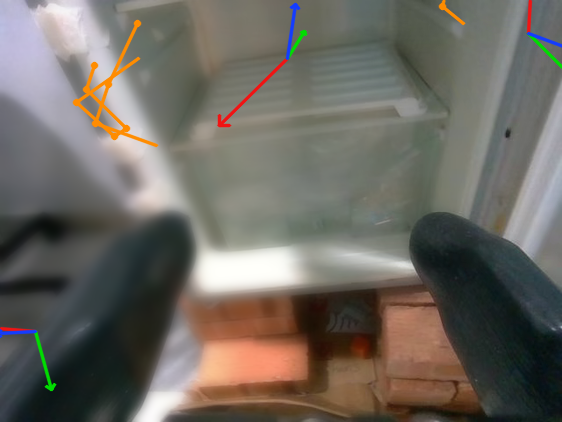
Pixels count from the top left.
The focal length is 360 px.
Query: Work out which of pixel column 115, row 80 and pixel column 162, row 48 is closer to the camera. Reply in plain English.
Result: Pixel column 115, row 80 is nearer the lens.
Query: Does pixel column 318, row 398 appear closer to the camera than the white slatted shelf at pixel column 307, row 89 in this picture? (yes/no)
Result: No.
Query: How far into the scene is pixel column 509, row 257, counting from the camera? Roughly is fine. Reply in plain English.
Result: I'd say 7 cm.
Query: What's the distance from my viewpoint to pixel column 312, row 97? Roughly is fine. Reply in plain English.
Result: 50 cm from the camera.
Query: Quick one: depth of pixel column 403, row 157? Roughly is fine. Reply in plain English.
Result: It's roughly 51 cm from the lens.
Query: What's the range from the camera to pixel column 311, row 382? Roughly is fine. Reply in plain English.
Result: 69 cm, roughly.
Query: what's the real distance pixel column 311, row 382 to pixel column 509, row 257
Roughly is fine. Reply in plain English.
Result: 70 cm or so.
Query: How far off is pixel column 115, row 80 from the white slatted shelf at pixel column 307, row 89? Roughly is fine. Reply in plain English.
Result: They're about 26 cm apart.
